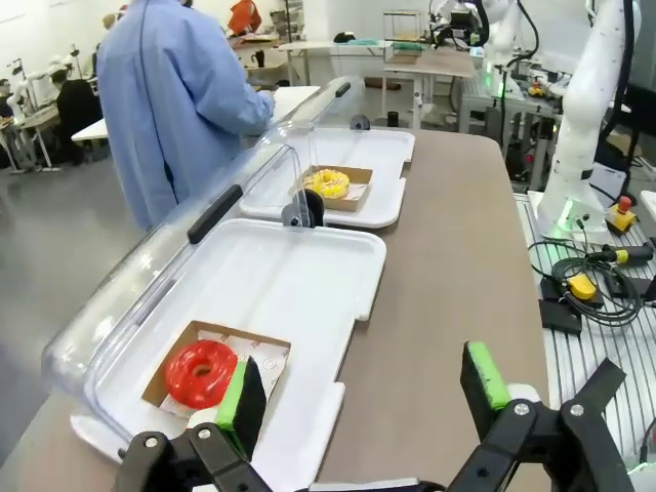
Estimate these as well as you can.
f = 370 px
Camera distance of point (x=491, y=422)?
Around 9.5 cm.
Guess how far point (x=296, y=273) is from the lens.
Around 56.0 cm.
how far away is point (x=264, y=26) from the camera in this shot
Around 399.3 cm.
How far away does point (x=168, y=18) sit from the point where this was shot?
Around 64.6 cm.
How far off is point (x=296, y=273) from point (x=491, y=422)?
Around 47.5 cm.
what depth is point (x=592, y=281) at
Around 69.5 cm.
